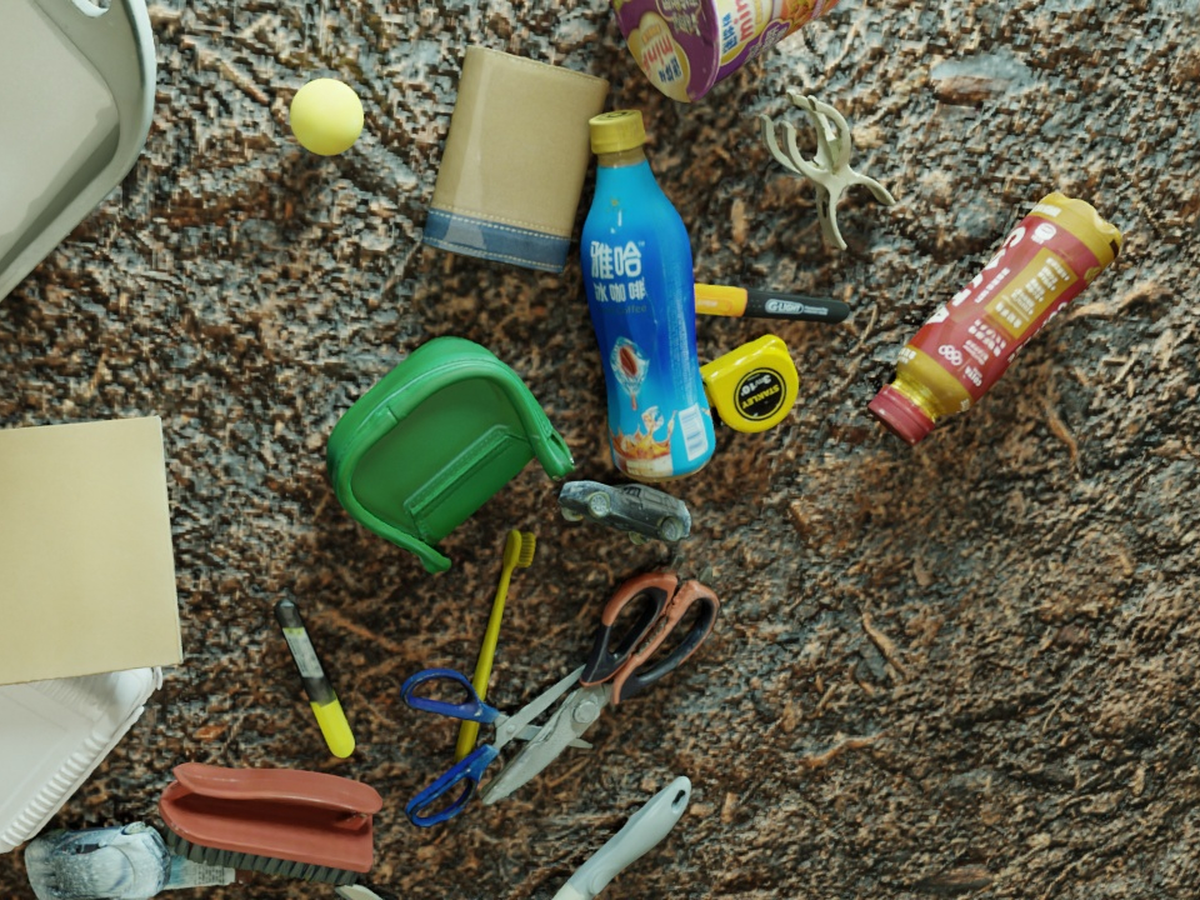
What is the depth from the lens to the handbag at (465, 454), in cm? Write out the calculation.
Opposite edges: (354, 519), (525, 385)
Physical size across the view ≈ 13.2 cm
Size in the image = √((525 - 354)² + (519 - 385)²) = 217 px
Focal length ≈ 1150 px
Distance = focal length × physical size / size in the image = 1150 × 13.2 / 217 = 70.0 cm
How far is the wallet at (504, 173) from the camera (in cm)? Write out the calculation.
Opposite edges: (540, 61), (492, 260)
Physical size across the view ≈ 11.8 cm
Size in the image = √((540 - 492)² + (260 - 61)²) = 205 px
Distance = focal length × physical size / size in the image = 1150 × 11.8 / 205 = 66.2 cm
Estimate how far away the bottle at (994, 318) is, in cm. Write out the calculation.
Opposite edges: (1095, 208), (886, 426)
Physical size across the view ≈ 19.3 cm
Size in the image = √((1095 - 886)² + (426 - 208)²) = 302 px
Distance = focal length × physical size / size in the image = 1150 × 19.3 / 302 = 73.5 cm
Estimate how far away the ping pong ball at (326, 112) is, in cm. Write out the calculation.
Opposite edges: (325, 77), (325, 156)
Physical size across the view ≈ 4.3 cm
Size in the image = 156 - 77 = 79 px
Distance = focal length × physical size / size in the image = 1150 × 4.3 / 79 = 62.6 cm
